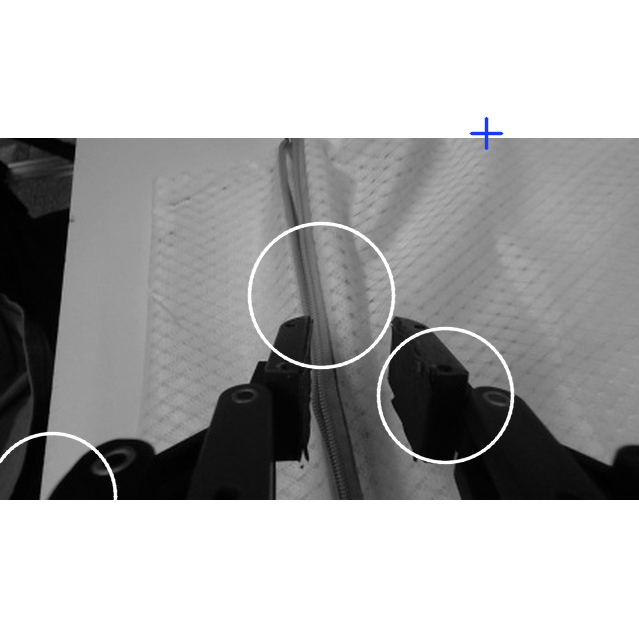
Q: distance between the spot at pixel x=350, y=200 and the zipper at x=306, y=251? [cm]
3.7
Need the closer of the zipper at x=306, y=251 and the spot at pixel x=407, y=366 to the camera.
spot at pixel x=407, y=366
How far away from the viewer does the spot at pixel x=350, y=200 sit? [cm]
15.9
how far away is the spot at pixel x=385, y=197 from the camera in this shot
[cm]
15.8
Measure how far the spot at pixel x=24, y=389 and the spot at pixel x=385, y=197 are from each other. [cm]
29.5
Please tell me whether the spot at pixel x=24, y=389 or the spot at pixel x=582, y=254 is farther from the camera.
spot at pixel x=24, y=389
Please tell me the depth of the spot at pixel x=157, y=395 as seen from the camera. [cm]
13.8
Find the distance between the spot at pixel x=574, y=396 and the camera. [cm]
12.5
